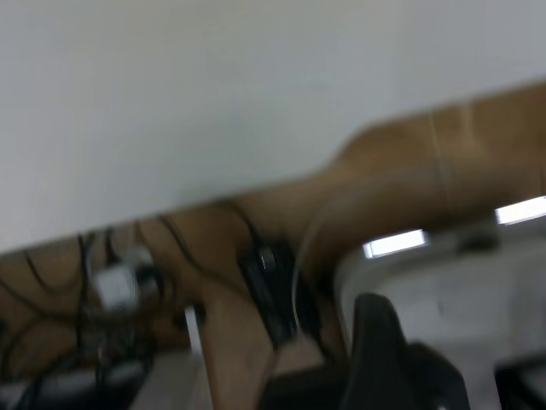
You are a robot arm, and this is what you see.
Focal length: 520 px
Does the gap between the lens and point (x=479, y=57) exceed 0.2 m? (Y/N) Y
